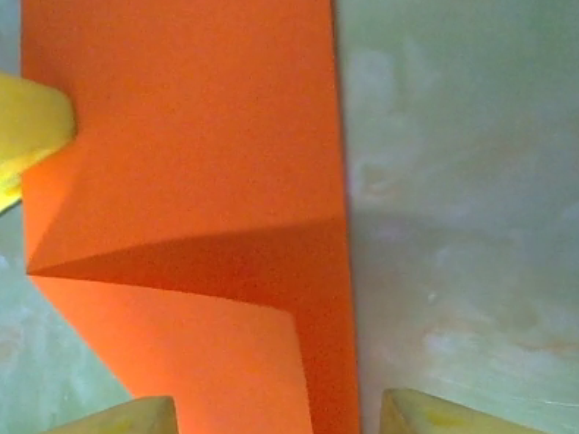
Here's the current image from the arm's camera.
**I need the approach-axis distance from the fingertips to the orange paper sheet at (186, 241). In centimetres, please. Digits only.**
7.5

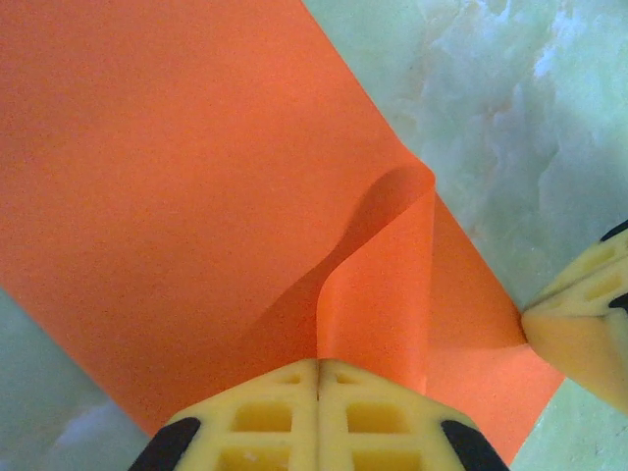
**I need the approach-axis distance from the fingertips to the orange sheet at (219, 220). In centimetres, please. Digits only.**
1.4

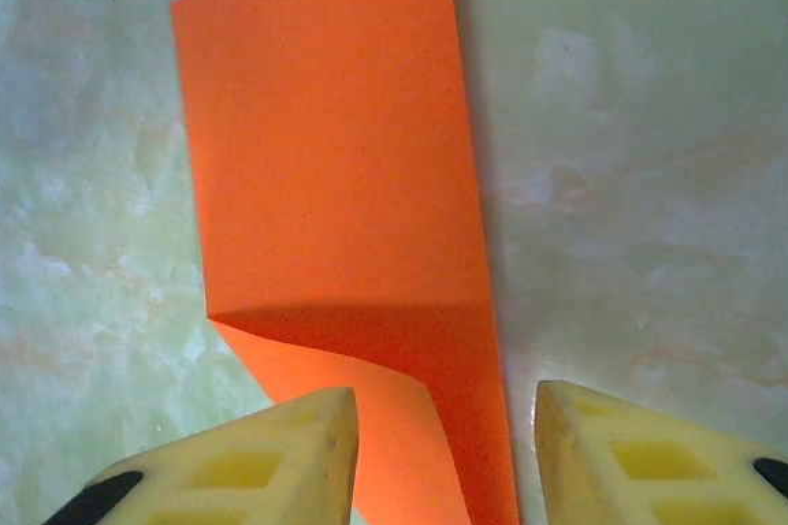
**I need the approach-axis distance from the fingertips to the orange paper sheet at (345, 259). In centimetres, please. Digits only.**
5.2

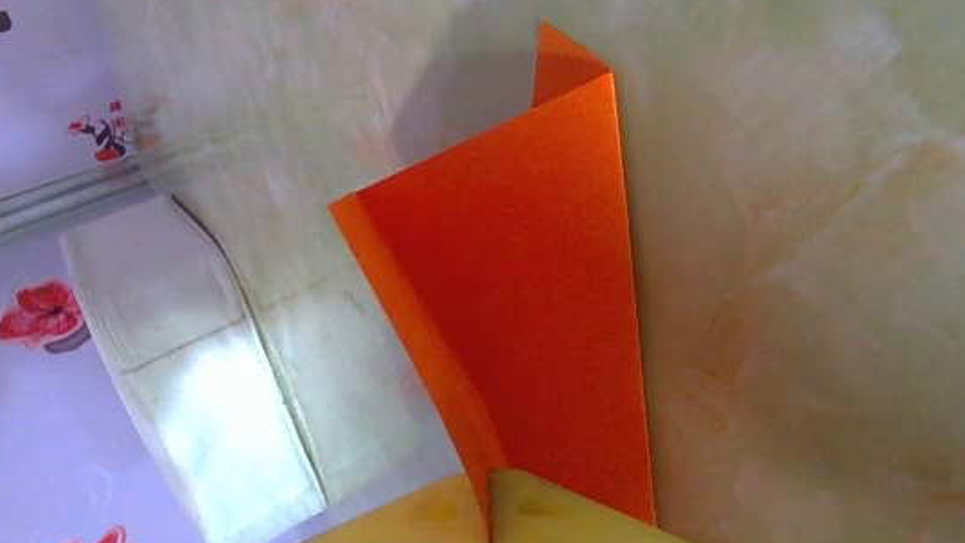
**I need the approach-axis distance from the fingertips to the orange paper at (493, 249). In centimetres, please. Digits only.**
2.7

